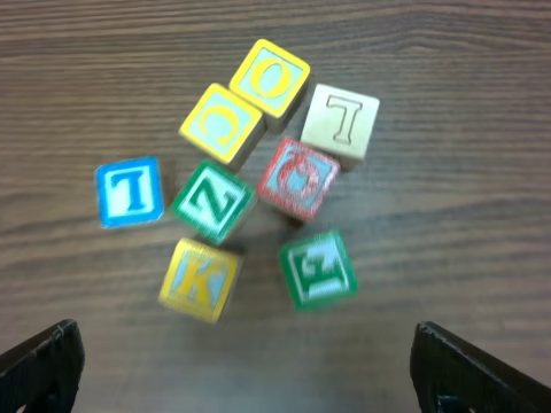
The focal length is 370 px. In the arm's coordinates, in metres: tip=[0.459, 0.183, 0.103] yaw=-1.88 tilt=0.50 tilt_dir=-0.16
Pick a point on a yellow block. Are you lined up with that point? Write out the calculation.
Yellow block: at (203, 267)
Spot straight below the gripper: (261, 284)
Offset right in the image ≈ -0.025 m
Offset up in the image ≈ 0.012 m
Image right, in the arm's axes = (cos(yaw), sin(yaw)) = (cos(-1.88), sin(-1.88)) = (-0.304, -0.953)
Image up, in the arm's axes = (-sin(yaw), cos(yaw)) = (0.953, -0.304)
Move = offset right * image right + offset up * image up = -0.025 * (-0.304, -0.953) + 0.012 * (0.953, -0.304) = (0.019, 0.020) m
Goal = tip + move = (0.459, 0.183) + (0.019, 0.020) = (0.478, 0.203) m
Distance to move = sqrt(0.019^2 + 0.020^2) = 0.028 m
Lined up (within 0.02 m)? 0.028 >= 0.02, so no
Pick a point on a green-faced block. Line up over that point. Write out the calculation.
Green-faced block: at (315, 259)
Spot straight below the gripper: (261, 284)
Offset right in the image ≈ 0.025 m
Offset up in the image ≈ 0.015 m
Image right, in the arm's axes = (cos(yaw), sin(yaw)) = (cos(-1.88), sin(-1.88)) = (-0.304, -0.953)
Image up, in the arm's axes = (-sin(yaw), cos(yaw)) = (0.953, -0.304)
Move = offset right * image right + offset up * image up = 0.025 * (-0.304, -0.953) + 0.015 * (0.953, -0.304) = (0.007, -0.028) m
Goal = tip + move = (0.459, 0.183) + (0.007, -0.028) = (0.466, 0.155) m
Distance to move = sqrt(0.007^2 + (-0.028)^2) = 0.029 m
Lined up before moving (within 0.02 m)? 0.029 >= 0.02, so no
